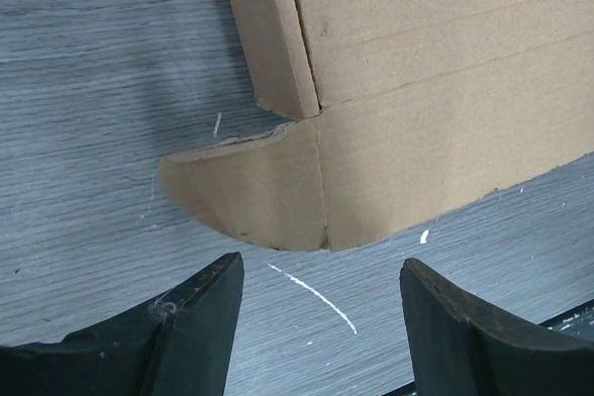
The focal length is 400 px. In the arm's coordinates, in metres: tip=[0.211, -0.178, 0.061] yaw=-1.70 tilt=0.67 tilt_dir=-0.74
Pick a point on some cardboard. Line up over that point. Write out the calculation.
Cardboard: at (463, 84)
Spot straight below the gripper: (274, 213)
Offset right in the picture ≈ 0.049 m
Offset up in the picture ≈ 0.063 m
Picture right, in the arm's axes = (cos(yaw), sin(yaw)) = (cos(-1.70), sin(-1.70)) = (-0.129, -0.992)
Picture up, in the arm's axes = (-sin(yaw), cos(yaw)) = (0.992, -0.129)
Move = offset right · picture right + offset up · picture up = 0.049 · (-0.129, -0.992) + 0.063 · (0.992, -0.129) = (0.056, -0.057) m
Goal = tip + move = (0.211, -0.178) + (0.056, -0.057) = (0.267, -0.235) m
Length of the move = √(0.056² + (-0.057)²) = 0.080 m
Lined up before moving (within 0.02 m)? 0.080 ≥ 0.02, so no
